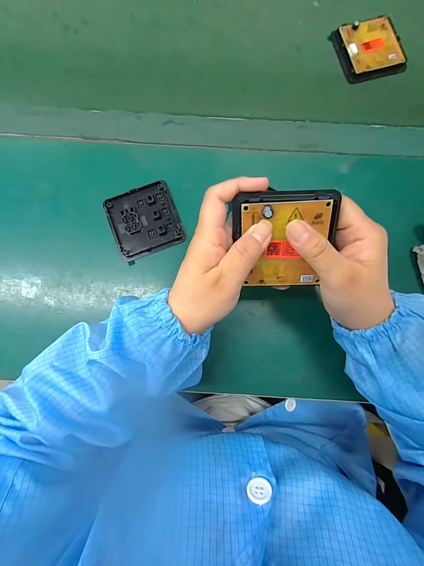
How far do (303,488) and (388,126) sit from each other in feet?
1.38

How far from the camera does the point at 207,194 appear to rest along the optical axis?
20.7cm

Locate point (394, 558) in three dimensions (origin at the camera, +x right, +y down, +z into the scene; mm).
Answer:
(127, 191, 188)

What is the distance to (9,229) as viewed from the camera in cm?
33.0

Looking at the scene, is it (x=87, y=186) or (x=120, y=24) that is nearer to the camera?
(x=87, y=186)

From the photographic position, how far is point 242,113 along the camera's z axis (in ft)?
1.14

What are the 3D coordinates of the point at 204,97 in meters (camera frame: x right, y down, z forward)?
(-0.010, -0.245, 0.359)

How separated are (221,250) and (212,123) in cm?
22.5

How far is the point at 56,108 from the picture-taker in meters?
0.35

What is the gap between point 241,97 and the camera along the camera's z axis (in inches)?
13.85

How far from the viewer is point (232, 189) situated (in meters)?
0.20

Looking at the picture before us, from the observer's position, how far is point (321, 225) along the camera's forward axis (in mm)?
207

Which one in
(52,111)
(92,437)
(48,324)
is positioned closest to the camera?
(92,437)

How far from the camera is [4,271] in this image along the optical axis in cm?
32.5

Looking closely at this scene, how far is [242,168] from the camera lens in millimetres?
336

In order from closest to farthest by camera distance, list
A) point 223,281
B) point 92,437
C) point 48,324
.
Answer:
point 223,281 < point 92,437 < point 48,324

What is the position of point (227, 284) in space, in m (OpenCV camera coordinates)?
(0.011, 0.001, 0.204)

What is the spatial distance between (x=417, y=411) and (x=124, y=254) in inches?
12.76

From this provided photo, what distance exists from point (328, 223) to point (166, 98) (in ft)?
0.97

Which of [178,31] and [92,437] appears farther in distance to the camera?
[178,31]

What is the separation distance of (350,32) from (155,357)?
0.48 m

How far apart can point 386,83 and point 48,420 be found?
0.55 m
